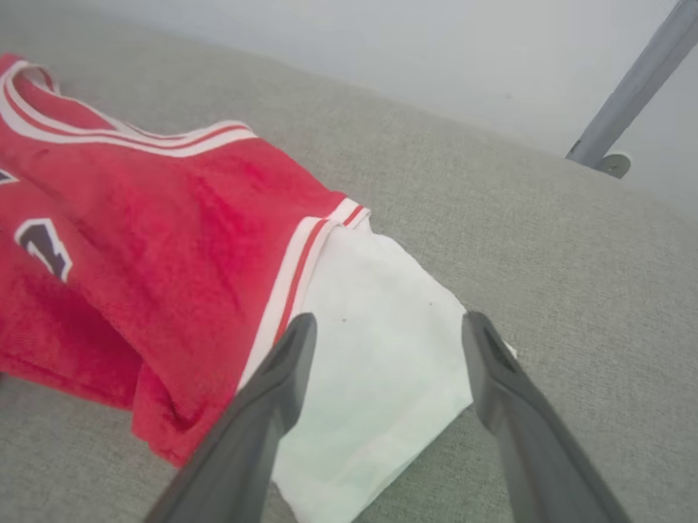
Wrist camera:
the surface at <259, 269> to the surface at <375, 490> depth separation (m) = 0.026
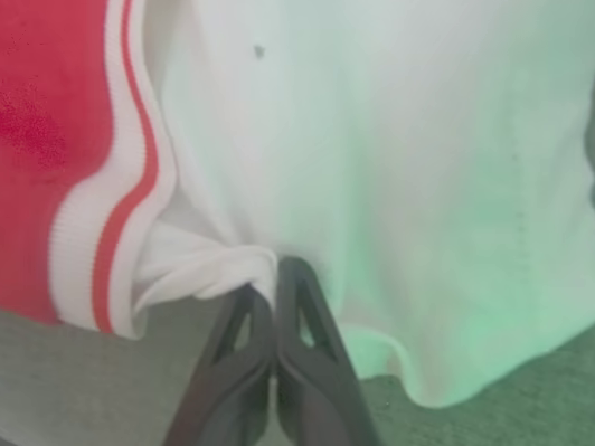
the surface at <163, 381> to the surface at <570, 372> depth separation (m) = 0.030
